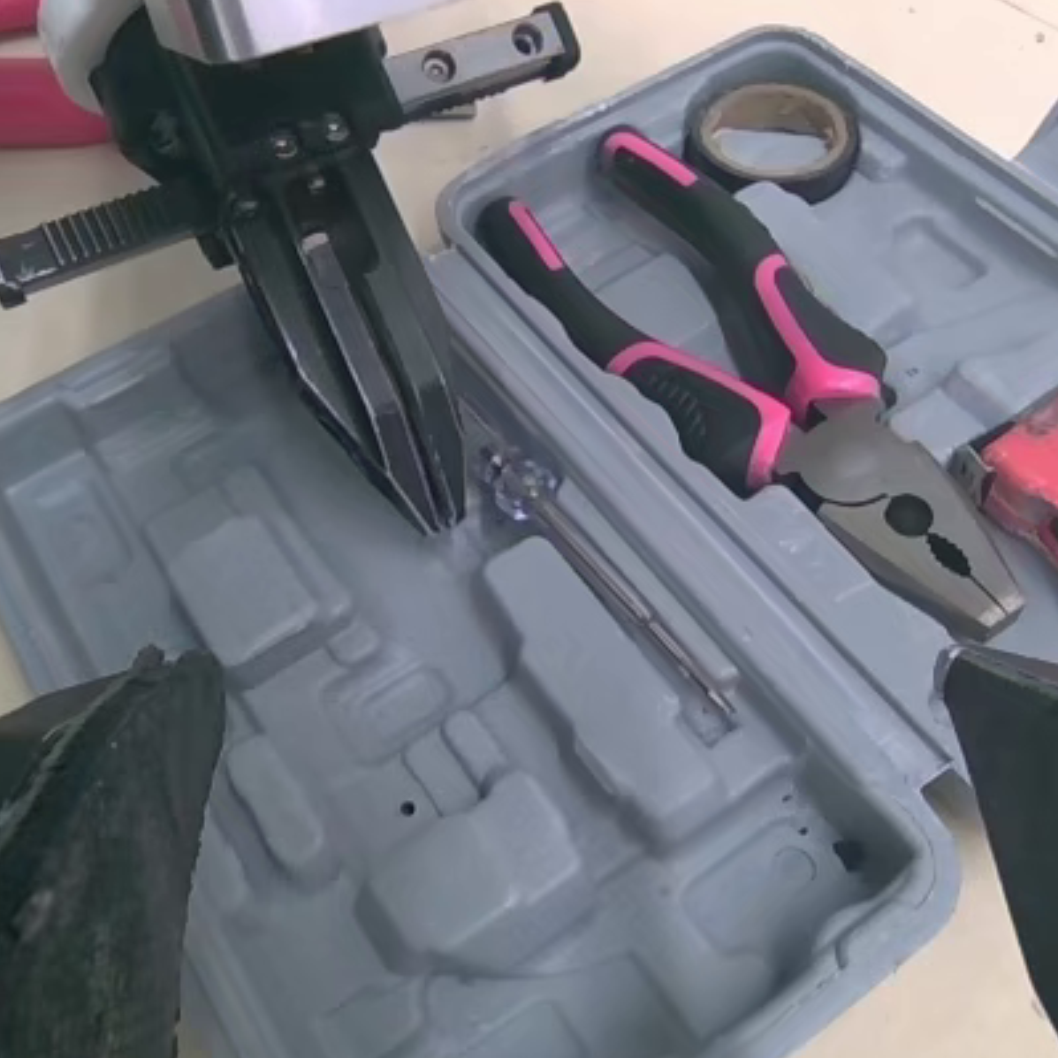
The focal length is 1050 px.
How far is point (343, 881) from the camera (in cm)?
18.3
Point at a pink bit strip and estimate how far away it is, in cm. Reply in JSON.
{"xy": [778, 422], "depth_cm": 21.4}
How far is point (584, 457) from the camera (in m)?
0.213
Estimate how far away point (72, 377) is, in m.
0.229
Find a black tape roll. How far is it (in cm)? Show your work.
Pixel: (759, 107)
Edges: (694, 125), (856, 152)
Size in pixels = sqrt((856 - 694)^2 + (152 - 125)^2) = 164 px
Actual size: about 4.1 cm
Depth = focal length * actual size / size in pixels = 1050 * 4.1 / 164 = 26.2 cm
